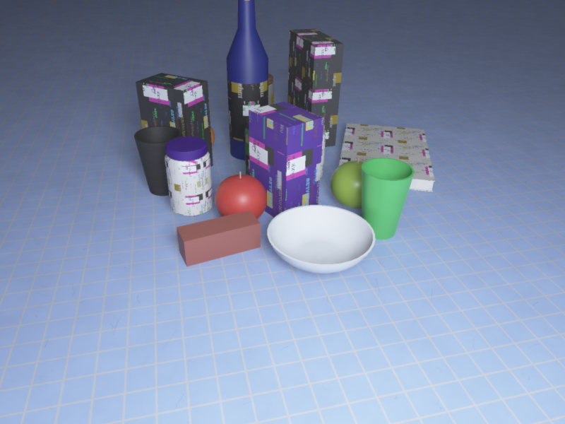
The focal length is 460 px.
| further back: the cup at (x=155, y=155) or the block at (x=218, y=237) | the cup |
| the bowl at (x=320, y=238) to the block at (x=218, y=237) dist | 152 millimeters |
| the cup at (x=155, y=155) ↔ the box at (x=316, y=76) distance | 348 millimeters |
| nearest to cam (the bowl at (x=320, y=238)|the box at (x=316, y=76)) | the bowl |
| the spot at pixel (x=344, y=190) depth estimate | 713 millimeters |
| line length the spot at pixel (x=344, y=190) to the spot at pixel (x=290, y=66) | 407 millimeters |
